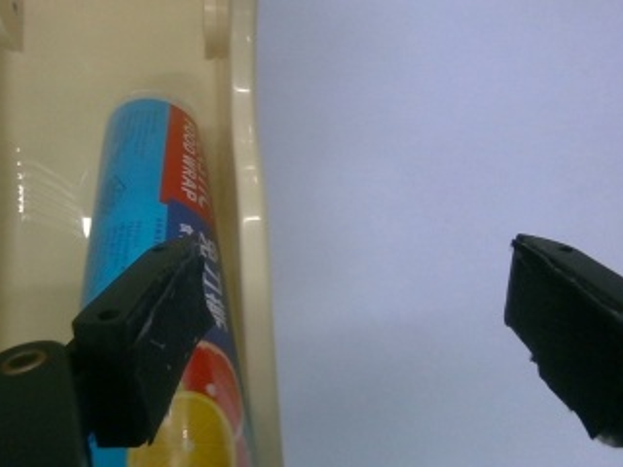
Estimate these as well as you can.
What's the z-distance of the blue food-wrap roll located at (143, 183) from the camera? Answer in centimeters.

roughly 19 centimeters

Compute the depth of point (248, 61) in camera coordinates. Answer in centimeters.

roughly 18 centimeters

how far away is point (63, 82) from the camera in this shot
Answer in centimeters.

roughly 29 centimeters

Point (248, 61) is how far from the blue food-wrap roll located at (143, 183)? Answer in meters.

roughly 0.07 meters

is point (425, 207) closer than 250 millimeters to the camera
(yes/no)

no

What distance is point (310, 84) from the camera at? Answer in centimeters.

roughly 33 centimeters

